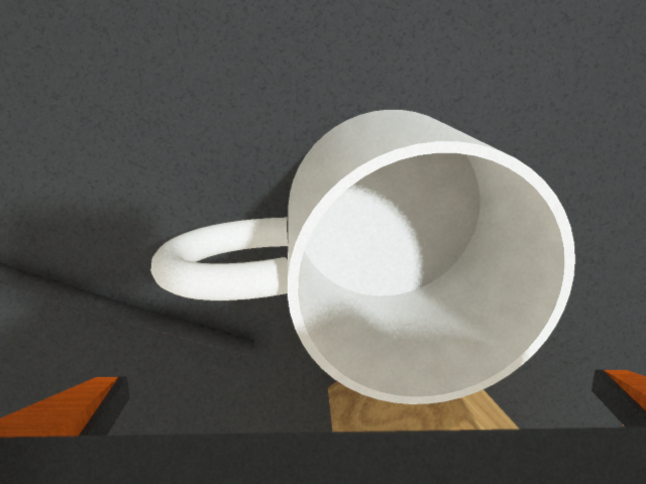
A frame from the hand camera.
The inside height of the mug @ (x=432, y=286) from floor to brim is 6.1 cm.
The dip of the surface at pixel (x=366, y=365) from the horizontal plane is 90°.
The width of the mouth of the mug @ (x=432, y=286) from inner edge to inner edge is 6.9 cm.
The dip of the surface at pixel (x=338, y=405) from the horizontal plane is 90°.
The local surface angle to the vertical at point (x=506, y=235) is 0°.
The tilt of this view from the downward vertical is 22°.
